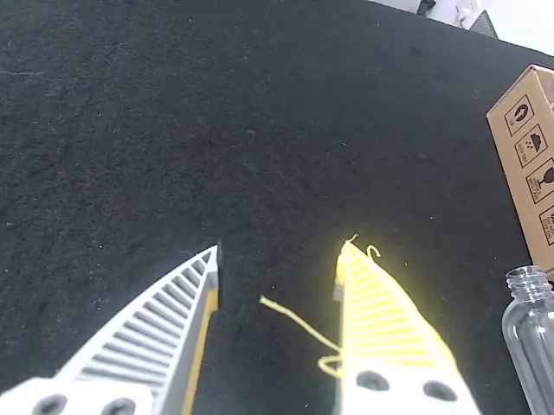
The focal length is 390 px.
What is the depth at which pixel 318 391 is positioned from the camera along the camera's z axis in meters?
0.18

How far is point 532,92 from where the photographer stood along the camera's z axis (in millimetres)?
279

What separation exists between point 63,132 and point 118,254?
0.274ft

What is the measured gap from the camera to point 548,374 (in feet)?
0.65

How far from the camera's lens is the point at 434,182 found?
266 millimetres

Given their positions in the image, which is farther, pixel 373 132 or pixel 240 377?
pixel 373 132

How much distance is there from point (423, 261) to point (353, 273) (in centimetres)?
12.5

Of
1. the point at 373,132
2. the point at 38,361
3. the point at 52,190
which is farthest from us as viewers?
the point at 373,132

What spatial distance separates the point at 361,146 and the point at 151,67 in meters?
0.15

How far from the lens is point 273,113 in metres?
0.27

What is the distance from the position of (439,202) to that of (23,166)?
0.24 meters

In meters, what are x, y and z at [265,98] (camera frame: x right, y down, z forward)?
(-0.001, -0.073, 0.277)

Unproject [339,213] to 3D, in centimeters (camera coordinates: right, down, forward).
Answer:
(4.4, 0.7, 23.5)

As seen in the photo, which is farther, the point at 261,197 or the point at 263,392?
the point at 261,197

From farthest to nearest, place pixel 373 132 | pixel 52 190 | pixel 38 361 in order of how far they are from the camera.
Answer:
pixel 373 132 → pixel 52 190 → pixel 38 361

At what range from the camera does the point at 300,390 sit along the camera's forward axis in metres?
0.18

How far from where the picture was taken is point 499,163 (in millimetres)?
292

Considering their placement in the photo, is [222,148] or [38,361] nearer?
[38,361]

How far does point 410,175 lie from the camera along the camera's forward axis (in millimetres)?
266

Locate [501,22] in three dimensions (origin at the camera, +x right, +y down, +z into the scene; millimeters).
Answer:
(673, -515, 1129)

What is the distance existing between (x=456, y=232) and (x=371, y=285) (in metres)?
0.16

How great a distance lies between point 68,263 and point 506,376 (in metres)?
0.22

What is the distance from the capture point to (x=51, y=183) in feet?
0.68
